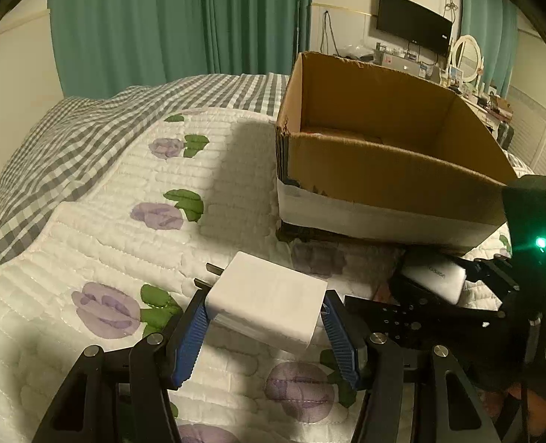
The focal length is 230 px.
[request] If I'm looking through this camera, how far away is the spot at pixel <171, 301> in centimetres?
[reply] Somewhere near 13.6 cm.
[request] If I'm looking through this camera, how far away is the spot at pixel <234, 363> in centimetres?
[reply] Somewhere near 12.4 cm.
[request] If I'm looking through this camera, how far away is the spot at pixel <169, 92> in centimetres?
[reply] Somewhere near 35.3 cm.
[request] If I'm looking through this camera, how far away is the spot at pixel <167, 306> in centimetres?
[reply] Somewhere near 13.2 cm.
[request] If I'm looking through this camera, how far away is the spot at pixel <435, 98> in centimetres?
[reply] Somewhere near 22.0 cm.
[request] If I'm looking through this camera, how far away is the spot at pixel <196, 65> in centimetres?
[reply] Somewhere near 138.3 cm.
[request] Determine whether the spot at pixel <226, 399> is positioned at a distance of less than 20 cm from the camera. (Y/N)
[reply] Y.
